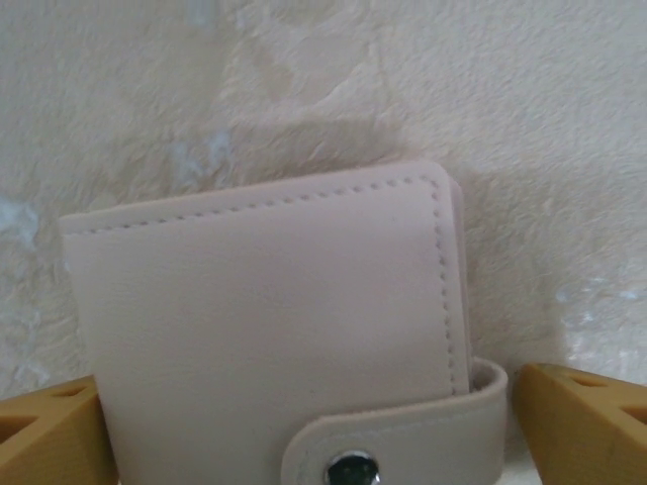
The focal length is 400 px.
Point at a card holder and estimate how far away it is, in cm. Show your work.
Position in the image: (263, 313)
Endpoints: (96, 379), (466, 318)
Size in pixels = sqrt((466 - 96)**2 + (379 - 318)**2) = 375 px
Real size ~ 6.7 cm
Distance = focal length * real size / size in pixels = 400 * 6.7 / 375 = 7.1 cm
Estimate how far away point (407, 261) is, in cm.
6.7
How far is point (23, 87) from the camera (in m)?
0.085
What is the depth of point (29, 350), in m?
0.095
